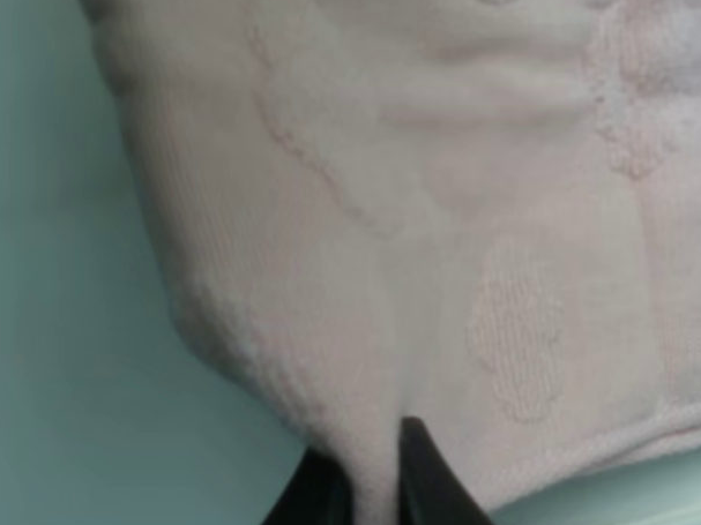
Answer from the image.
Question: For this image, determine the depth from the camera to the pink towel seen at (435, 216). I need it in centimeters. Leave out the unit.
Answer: 16

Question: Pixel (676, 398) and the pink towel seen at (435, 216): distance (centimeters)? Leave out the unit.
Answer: 8

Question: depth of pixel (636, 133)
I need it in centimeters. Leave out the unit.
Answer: 17

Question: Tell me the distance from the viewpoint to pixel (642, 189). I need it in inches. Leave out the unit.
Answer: 7

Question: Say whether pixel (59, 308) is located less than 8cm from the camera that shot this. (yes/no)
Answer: no

